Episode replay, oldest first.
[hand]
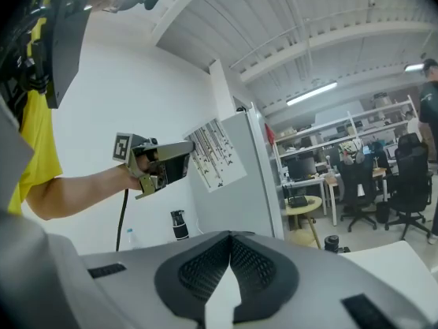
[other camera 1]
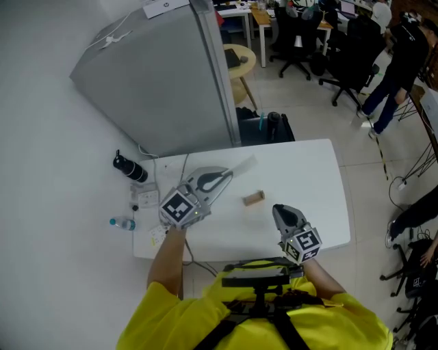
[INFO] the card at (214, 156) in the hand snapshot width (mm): 87
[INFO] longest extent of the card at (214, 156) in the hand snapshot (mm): 130
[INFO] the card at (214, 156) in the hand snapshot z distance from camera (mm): 237
